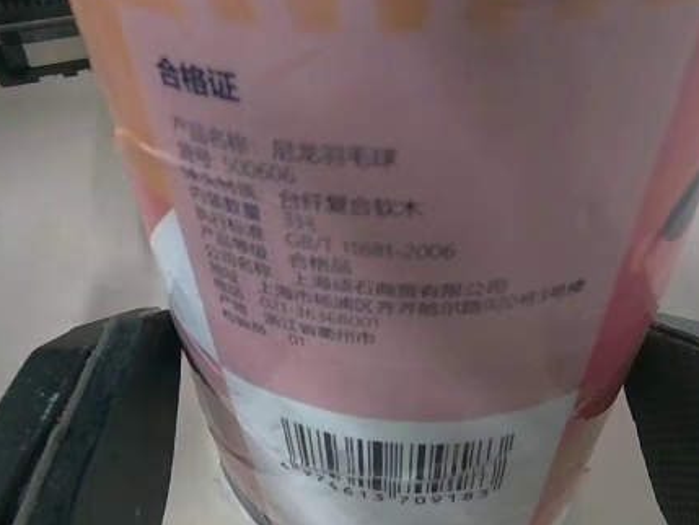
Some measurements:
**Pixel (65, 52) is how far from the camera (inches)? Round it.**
about 6 inches

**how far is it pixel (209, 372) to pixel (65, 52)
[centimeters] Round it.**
about 12 centimeters

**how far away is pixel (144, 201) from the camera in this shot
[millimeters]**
about 65 millimeters

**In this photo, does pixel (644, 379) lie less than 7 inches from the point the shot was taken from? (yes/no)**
yes

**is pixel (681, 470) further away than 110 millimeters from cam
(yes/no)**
no

